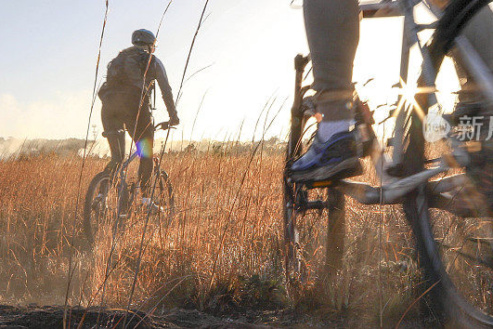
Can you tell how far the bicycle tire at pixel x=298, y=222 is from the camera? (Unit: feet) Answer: The camera is 6.6 ft from the bicycle tire at pixel x=298, y=222.
